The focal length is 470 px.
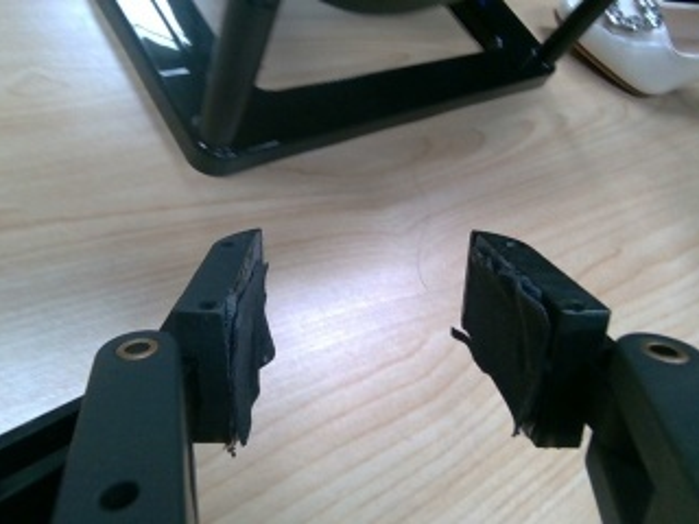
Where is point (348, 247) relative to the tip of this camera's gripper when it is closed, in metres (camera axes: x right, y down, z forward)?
(-0.004, -0.012, 0.090)

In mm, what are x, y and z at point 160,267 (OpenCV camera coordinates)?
(-68, 2, 165)

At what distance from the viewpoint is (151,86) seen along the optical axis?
19.3 cm

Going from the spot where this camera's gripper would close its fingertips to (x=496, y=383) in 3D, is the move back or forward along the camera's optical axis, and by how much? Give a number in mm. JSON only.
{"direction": "back", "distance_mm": 18}

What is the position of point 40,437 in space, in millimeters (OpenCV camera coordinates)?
(-43, 25, 63)

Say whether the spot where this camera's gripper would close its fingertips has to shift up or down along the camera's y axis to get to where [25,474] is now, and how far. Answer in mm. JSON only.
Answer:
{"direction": "down", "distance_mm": 22}

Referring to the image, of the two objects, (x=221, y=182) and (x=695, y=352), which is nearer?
(x=695, y=352)

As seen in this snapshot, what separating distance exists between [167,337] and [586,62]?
0.413 m

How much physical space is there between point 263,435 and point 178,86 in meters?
0.142

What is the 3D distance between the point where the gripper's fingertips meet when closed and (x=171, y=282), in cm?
8.3

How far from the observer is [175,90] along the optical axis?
7.45 inches

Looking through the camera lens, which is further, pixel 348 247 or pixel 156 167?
pixel 348 247

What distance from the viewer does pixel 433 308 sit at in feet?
0.682

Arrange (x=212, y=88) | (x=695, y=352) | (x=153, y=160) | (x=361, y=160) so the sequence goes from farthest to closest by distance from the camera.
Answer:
(x=361, y=160) → (x=153, y=160) → (x=212, y=88) → (x=695, y=352)

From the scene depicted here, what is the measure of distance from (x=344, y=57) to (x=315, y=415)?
193 millimetres

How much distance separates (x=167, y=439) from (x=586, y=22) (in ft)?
1.117

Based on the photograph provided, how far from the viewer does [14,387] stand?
0.428 feet

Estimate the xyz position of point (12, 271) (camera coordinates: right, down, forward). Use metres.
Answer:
(-0.108, 0.003, 0.144)

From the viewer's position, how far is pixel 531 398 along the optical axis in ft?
0.266

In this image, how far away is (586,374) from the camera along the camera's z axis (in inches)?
3.06

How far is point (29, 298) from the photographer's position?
0.467ft

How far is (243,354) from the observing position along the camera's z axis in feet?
0.276

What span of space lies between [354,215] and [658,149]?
278 mm

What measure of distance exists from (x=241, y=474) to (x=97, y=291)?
7.6cm

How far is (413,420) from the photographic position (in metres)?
0.180

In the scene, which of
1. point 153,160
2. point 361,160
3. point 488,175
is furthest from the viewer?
point 488,175

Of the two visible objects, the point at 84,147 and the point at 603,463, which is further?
the point at 84,147
